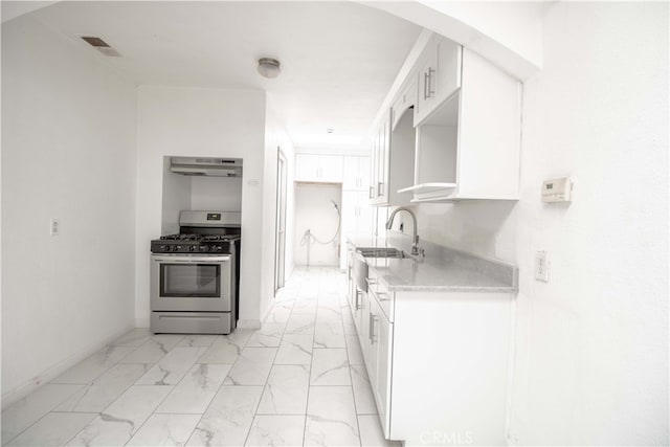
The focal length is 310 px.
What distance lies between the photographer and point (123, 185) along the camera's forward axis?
2.90 meters

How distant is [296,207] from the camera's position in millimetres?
6727

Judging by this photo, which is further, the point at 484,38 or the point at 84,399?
the point at 84,399

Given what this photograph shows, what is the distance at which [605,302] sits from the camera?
1064 mm

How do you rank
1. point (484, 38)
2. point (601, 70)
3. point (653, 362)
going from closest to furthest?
point (653, 362)
point (601, 70)
point (484, 38)

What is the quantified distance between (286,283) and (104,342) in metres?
2.80

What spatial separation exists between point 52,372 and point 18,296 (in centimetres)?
64

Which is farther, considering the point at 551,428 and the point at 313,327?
the point at 313,327

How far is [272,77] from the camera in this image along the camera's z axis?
9.00ft

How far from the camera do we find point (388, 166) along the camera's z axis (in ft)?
9.32

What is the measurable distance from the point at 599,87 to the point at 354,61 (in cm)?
186

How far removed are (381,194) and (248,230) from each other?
55.3 inches

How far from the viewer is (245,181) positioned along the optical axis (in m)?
3.15

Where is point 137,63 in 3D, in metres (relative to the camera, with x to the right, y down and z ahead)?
(-1.68, -1.36, 2.64)

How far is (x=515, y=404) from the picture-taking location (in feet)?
4.85

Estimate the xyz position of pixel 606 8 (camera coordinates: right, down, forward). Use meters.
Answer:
(0.96, -0.76, 1.09)

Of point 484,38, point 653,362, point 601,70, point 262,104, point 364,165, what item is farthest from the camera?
point 364,165

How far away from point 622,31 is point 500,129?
51cm

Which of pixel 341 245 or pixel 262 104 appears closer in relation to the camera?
pixel 262 104

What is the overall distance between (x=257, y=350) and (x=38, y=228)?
1.78m

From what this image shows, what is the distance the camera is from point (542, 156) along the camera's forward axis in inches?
53.6

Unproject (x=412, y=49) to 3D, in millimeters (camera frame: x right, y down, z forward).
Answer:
(579, -1291, 2309)

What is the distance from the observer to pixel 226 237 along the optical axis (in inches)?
126
